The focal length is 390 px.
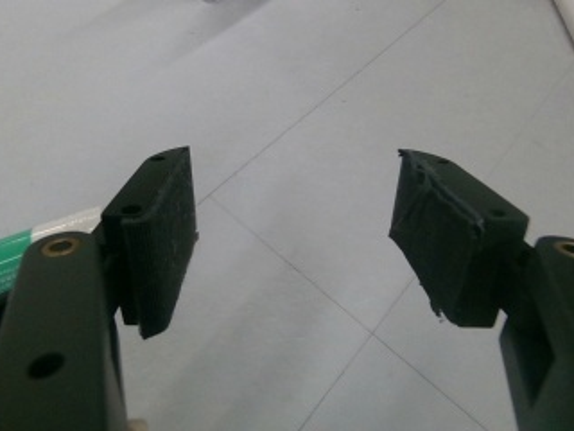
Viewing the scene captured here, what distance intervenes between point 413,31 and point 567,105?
3.94 inches

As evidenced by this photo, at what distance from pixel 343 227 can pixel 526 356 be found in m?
0.108

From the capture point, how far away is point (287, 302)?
15.8 cm

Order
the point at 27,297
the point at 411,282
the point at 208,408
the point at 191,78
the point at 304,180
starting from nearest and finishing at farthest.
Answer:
the point at 27,297
the point at 208,408
the point at 411,282
the point at 304,180
the point at 191,78

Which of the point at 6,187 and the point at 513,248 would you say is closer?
the point at 513,248

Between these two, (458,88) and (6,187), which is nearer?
(6,187)

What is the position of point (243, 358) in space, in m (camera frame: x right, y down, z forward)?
(-0.017, 0.053, 0.145)

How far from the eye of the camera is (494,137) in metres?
0.212

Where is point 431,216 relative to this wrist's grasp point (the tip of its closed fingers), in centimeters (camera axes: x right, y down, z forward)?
(3.5, 0.5, -1.2)

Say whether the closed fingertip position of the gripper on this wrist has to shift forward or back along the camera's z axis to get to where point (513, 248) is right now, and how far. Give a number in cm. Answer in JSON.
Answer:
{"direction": "back", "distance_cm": 2.7}

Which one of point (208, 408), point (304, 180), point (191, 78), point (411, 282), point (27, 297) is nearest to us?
point (27, 297)

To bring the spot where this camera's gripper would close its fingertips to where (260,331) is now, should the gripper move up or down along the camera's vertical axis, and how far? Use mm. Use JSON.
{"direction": "down", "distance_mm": 49}

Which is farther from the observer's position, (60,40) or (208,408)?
(60,40)

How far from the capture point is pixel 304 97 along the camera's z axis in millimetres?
217

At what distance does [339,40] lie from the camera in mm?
244

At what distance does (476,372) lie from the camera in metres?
0.151

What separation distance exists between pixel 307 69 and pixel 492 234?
0.176m

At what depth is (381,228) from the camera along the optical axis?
0.586ft

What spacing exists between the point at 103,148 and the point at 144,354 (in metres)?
0.104

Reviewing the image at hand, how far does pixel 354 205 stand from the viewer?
184mm

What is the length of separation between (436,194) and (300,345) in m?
0.084

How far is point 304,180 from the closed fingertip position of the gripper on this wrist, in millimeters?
82

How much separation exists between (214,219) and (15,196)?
0.300ft

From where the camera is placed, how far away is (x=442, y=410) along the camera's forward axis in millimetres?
143

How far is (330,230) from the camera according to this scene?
17.6 centimetres

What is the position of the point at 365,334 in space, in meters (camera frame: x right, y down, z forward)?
(0.030, 0.047, 0.154)

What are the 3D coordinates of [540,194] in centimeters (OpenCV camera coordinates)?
(12.5, -1.0, 19.6)
